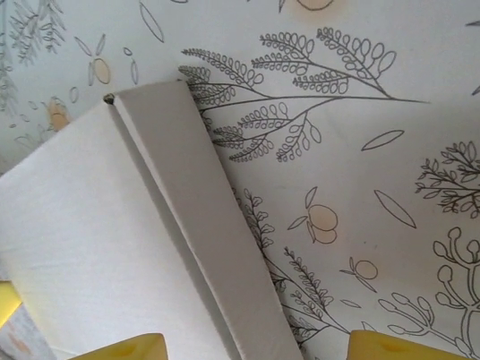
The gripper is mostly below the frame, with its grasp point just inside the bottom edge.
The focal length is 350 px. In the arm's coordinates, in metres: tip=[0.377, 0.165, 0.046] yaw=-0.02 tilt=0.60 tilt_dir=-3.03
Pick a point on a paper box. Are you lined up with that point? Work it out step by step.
Paper box: pixel (118, 233)
Going straight down, the gripper lands at: (314, 277)
Gap right in the image: about -0.057 m
Gap up in the image: about 0.015 m
Image right, in the arm's axes = (cos(yaw), sin(yaw)) = (cos(-0.02), sin(-0.02)) = (1.000, -0.020)
Image up, in the arm's axes = (-sin(yaw), cos(yaw)) = (0.020, 1.000)
Move = gap right * image right + gap up * image up = -0.057 * (1.000, -0.020) + 0.015 * (0.020, 1.000) = (-0.057, 0.016) m
Target = tip + move = (0.377, 0.165) + (-0.057, 0.016) = (0.320, 0.181) m
Length of the move = sqrt((-0.057)^2 + 0.016^2) = 0.059 m
Lined up (within 0.02 m)? 0.059 >= 0.02, so no
